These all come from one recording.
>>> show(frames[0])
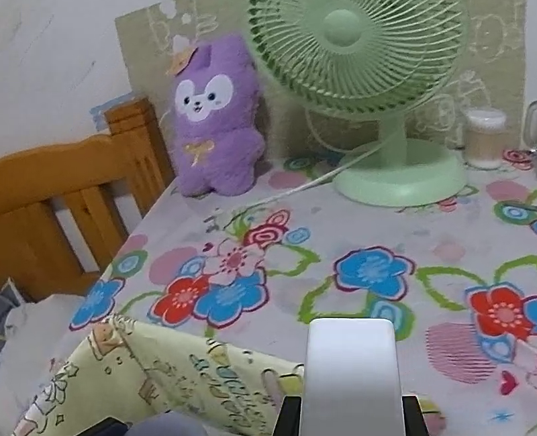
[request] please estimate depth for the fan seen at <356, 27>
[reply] around 32.9 cm
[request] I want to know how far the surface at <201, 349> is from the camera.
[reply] around 19.8 cm
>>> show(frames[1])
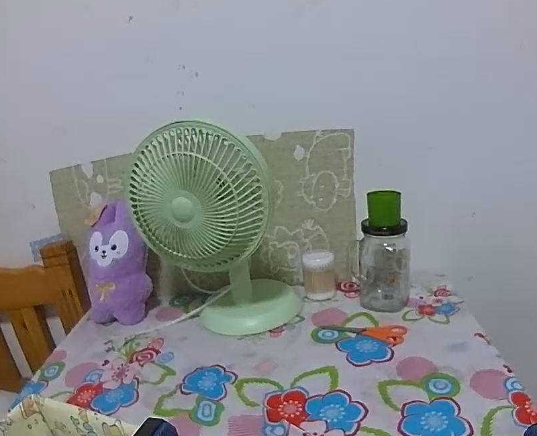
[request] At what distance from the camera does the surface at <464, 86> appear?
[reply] around 66.1 cm
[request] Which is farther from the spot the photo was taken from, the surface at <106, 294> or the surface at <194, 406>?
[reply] the surface at <106, 294>
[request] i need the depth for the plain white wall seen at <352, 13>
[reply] around 65.1 cm
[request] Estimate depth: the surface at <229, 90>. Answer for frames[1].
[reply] around 70.6 cm
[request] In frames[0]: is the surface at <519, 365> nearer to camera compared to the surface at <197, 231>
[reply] yep
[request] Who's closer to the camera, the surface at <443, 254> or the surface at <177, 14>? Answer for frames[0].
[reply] the surface at <443, 254>
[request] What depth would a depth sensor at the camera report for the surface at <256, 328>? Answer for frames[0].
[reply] around 33.8 cm
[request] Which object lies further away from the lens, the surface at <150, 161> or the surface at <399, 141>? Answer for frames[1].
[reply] the surface at <399, 141>
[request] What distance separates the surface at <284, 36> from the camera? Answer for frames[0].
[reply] around 37.4 cm
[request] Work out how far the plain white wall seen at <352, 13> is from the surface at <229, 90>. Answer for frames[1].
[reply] around 24.9 cm
